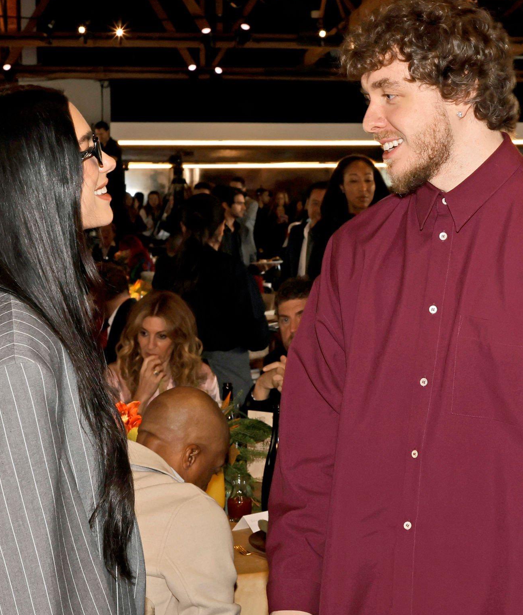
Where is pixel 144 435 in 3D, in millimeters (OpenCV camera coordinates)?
(-322, 350, 2346)

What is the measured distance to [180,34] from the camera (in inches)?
494

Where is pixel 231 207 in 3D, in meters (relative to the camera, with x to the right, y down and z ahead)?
(-0.28, -0.93, 8.04)

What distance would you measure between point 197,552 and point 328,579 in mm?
438

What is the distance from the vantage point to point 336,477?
157cm

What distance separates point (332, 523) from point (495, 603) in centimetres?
31

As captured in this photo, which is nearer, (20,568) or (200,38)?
(20,568)

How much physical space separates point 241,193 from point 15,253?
8.55 meters

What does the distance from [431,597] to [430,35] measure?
99cm

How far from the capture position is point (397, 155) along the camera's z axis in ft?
5.11

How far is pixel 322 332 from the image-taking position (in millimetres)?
1673

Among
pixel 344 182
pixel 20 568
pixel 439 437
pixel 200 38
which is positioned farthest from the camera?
pixel 200 38

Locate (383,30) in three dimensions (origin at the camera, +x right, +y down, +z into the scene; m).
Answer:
(0.23, -0.51, 1.62)

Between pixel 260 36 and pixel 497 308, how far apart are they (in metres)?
12.4

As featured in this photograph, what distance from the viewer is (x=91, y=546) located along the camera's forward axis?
1.13 m

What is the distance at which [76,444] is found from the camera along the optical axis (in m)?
1.16

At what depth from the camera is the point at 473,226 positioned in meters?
1.54

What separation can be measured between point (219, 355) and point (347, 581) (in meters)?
3.60

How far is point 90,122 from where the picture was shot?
48.5ft

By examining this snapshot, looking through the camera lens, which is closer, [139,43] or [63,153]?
[63,153]

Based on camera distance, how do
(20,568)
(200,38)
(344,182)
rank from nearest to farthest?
1. (20,568)
2. (344,182)
3. (200,38)

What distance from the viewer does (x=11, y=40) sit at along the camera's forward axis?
1241 cm

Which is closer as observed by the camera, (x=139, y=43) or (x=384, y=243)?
(x=384, y=243)
